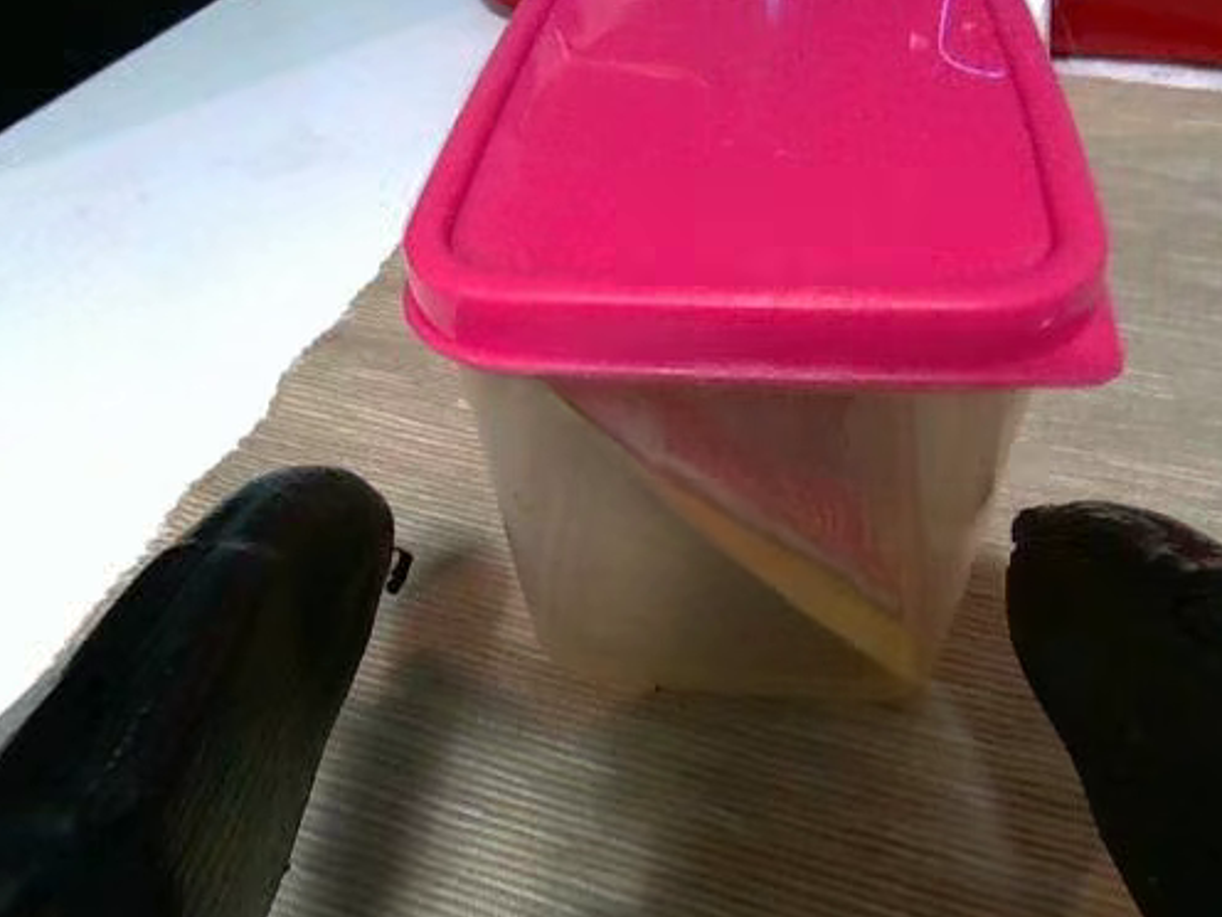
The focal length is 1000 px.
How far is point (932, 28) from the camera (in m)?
0.108
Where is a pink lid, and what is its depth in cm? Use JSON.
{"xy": [750, 154], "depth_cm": 9.3}
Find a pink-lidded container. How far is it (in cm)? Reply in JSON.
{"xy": [755, 245], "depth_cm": 8.3}
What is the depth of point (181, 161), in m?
0.248
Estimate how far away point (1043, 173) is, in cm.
8.7
